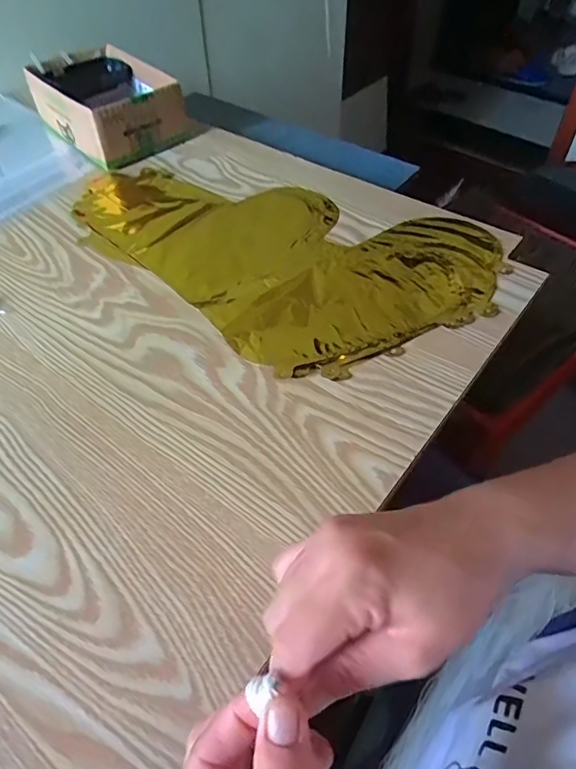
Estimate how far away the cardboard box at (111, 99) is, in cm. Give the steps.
Endpoints: (47, 126), (175, 79)
Physical span ≈ 17.7 cm
Span in pixels = √((175 - 47)² + (126 - 79)²) = 136 px
Focal length ≈ 510 px
Depth = focal length × physical span / span in pixels = 510 × 17.7 / 136 = 66.4 cm
